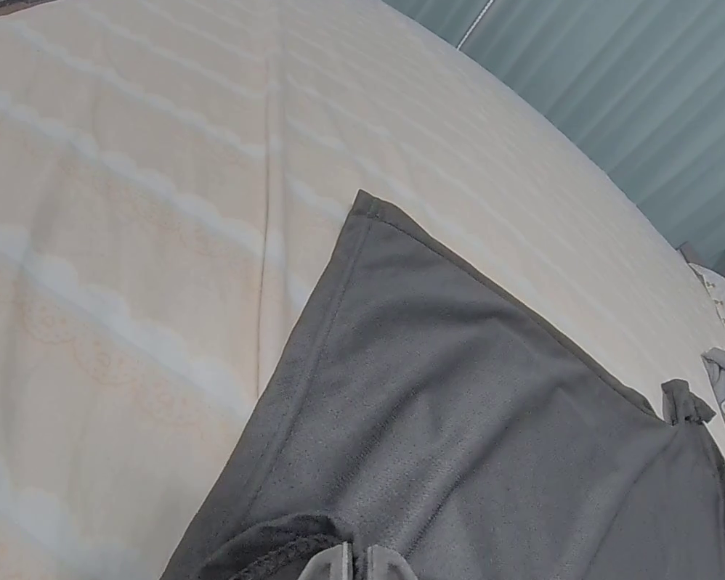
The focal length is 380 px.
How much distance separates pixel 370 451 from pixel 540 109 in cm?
155.9

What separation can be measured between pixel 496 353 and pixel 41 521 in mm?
240

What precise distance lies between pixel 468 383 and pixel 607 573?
0.158 meters

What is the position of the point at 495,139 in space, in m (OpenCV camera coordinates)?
(0.204, -0.241, 0.568)

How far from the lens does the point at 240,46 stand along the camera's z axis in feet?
1.185

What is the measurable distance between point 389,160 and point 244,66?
166mm

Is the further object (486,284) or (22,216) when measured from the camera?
(486,284)

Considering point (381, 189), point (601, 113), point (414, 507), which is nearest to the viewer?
point (414, 507)

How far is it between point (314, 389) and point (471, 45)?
1525 mm

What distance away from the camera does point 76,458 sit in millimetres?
99

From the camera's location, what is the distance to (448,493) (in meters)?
0.151

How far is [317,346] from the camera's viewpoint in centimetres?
17.0

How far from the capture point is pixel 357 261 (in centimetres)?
21.9

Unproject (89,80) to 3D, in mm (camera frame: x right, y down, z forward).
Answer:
(-193, -161, 225)

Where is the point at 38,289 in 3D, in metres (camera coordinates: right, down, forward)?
(-0.133, -0.006, 0.127)

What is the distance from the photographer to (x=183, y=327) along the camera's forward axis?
150mm

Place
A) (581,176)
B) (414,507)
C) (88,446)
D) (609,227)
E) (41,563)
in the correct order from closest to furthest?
(41,563) < (88,446) < (414,507) < (609,227) < (581,176)

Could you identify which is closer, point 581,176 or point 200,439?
point 200,439

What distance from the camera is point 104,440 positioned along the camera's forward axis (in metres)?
0.108

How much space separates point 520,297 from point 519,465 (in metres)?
0.154

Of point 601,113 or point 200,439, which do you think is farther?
point 601,113

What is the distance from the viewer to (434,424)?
17.2 cm

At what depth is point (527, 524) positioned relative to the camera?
0.162 metres
